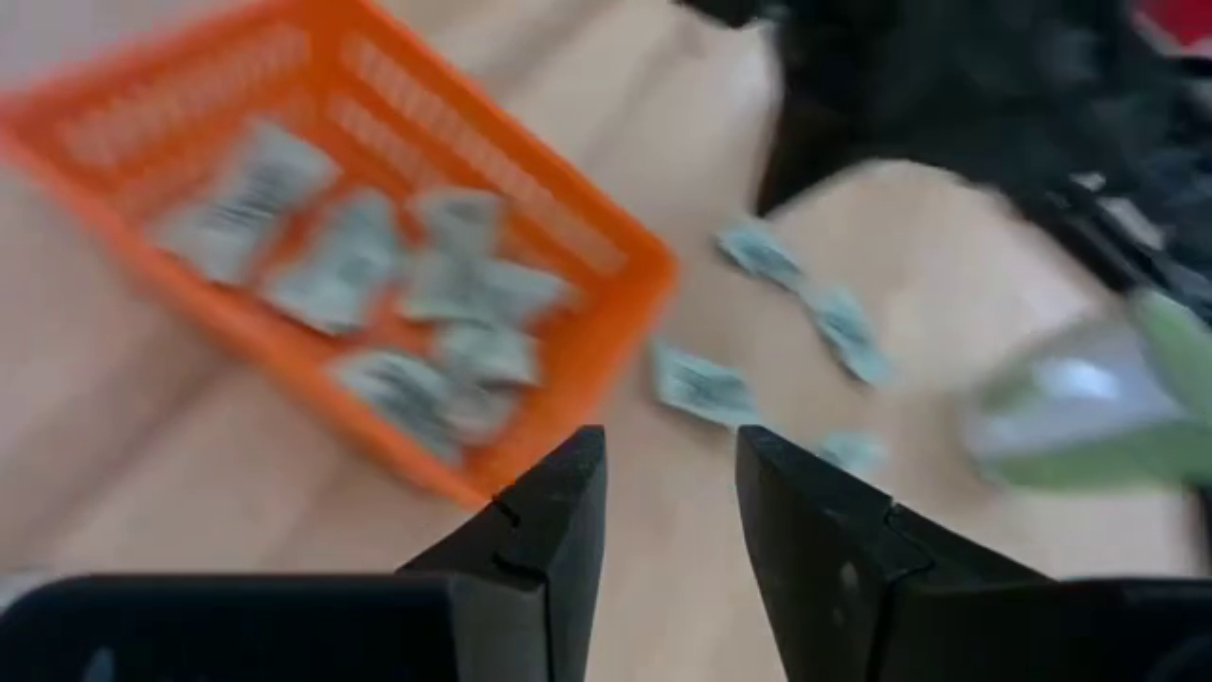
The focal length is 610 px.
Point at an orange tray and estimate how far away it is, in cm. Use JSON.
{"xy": [124, 131], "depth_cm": 16.3}
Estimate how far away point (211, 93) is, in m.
0.18
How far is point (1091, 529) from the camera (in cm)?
37.0
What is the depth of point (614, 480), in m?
0.23
